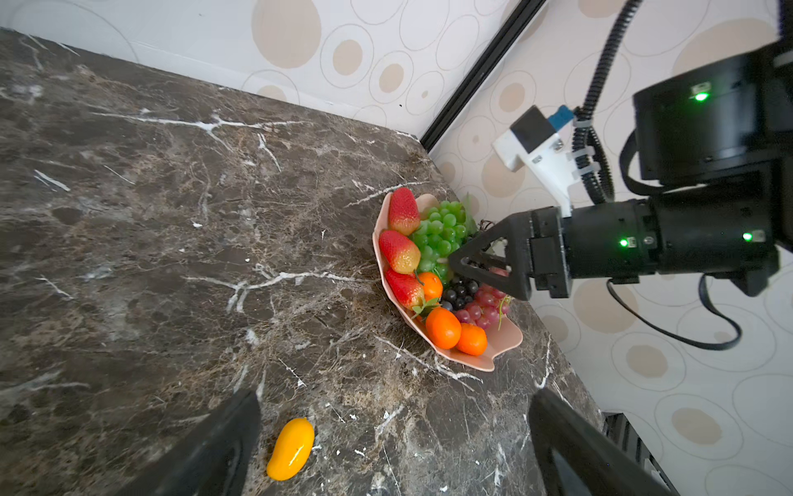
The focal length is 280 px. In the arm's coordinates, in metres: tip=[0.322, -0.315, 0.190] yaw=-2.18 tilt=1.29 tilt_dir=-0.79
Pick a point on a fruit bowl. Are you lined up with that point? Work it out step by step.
Fruit bowl: pixel (504, 339)
Going straight down, the gripper lands at: (255, 478)
Gap right in the picture ≈ 0.254 m
Gap up in the picture ≈ 0.143 m
Picture right, in the arm's axes = (cos(yaw), sin(yaw)) = (cos(-2.18), sin(-2.18)) = (-0.572, -0.820)
Picture up, in the arm's axes = (-sin(yaw), cos(yaw)) = (0.820, -0.572)
Move = gap right × picture right + gap up × picture up = 0.254 × (-0.572, -0.820) + 0.143 × (0.820, -0.572) = (-0.028, -0.290) m
New position = tip + move = (0.322, -0.315) + (-0.028, -0.290) = (0.294, -0.605) m
Distance to move = √((-0.028)² + (-0.290)²) = 0.291 m
Lined up (within 0.02 m)? 0.291 ≥ 0.02, so no
